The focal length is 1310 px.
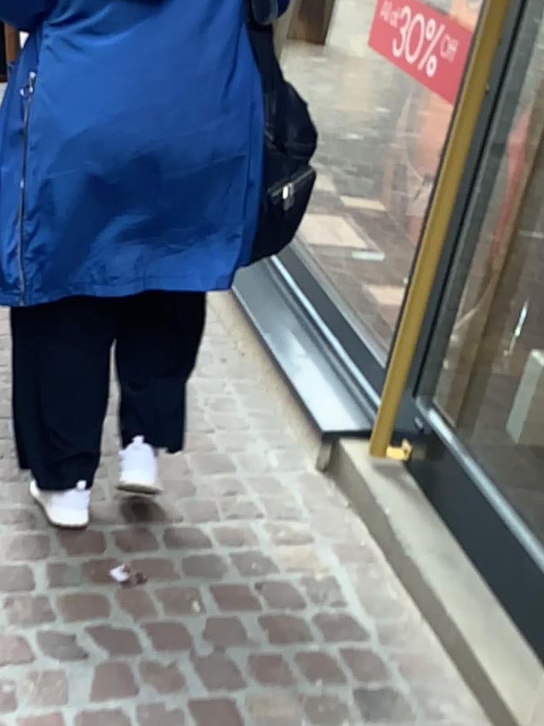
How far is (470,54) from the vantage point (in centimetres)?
268

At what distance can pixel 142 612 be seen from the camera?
2.47m

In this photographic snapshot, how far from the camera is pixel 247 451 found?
320cm

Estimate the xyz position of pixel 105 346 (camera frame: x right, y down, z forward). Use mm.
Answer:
(-333, -35, 2608)

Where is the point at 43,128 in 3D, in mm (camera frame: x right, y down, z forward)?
(-402, -412, 2283)

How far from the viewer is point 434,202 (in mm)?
2870

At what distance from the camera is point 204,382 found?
11.7ft

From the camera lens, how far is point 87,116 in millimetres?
2253

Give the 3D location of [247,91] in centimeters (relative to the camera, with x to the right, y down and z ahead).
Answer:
(-4, -49, 236)

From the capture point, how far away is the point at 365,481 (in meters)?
3.01

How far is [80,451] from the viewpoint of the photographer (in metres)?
2.75

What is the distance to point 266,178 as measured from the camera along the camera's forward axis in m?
2.45
